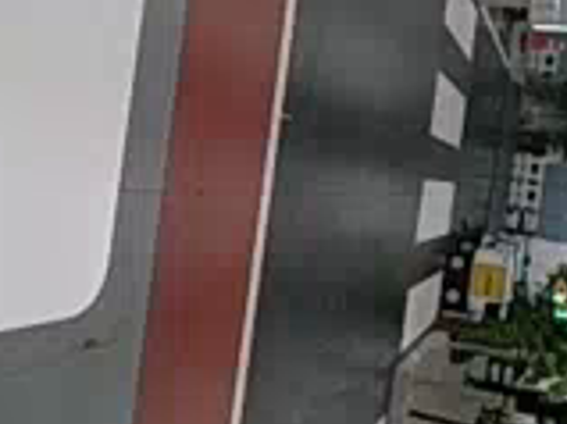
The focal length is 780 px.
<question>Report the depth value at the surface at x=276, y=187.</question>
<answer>334.1 cm</answer>
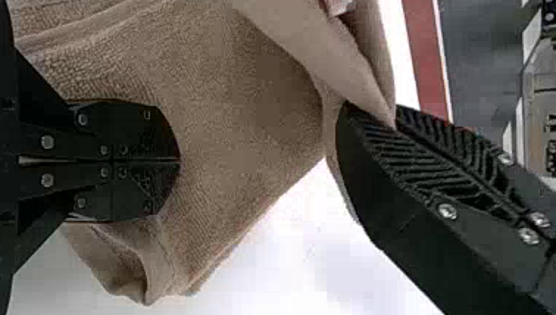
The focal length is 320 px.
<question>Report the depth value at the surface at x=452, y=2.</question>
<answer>287.3 cm</answer>
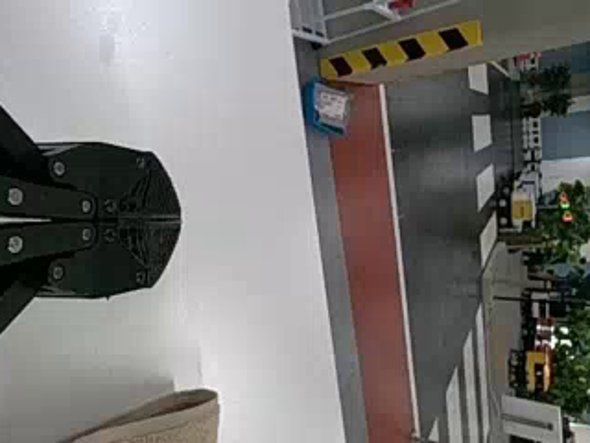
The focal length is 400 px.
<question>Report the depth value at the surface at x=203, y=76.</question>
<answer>34.8 cm</answer>
